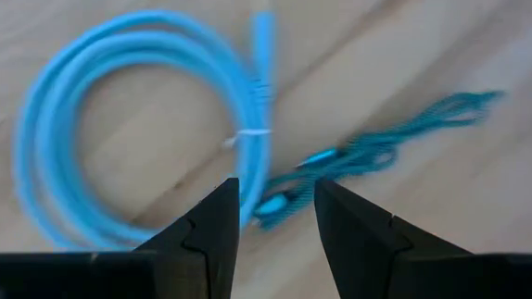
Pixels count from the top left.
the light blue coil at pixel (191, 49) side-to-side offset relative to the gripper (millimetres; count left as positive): 40
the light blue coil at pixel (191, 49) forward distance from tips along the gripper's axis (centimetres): 7
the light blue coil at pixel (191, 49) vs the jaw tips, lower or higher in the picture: higher
